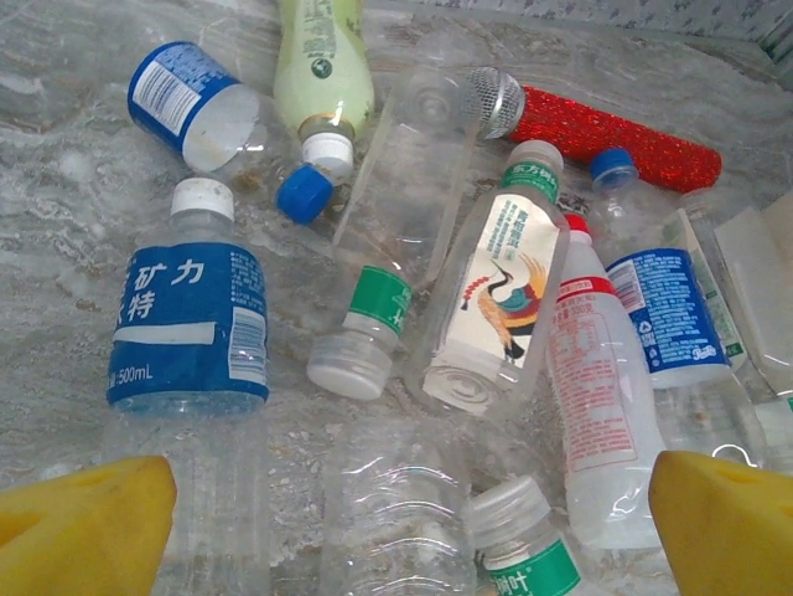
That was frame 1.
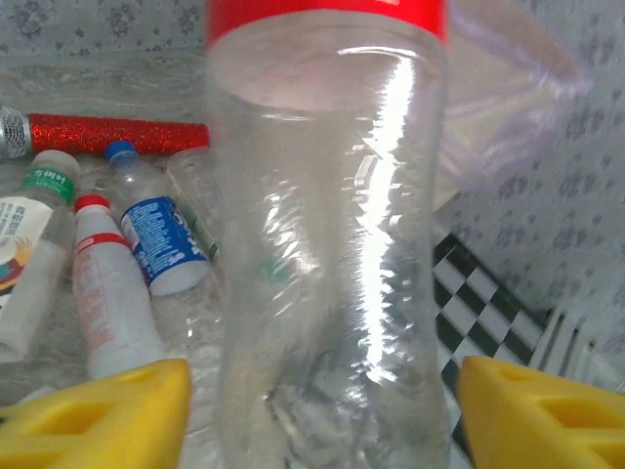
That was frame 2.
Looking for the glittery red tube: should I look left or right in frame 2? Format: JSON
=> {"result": "left"}
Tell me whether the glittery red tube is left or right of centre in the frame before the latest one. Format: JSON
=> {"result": "right"}
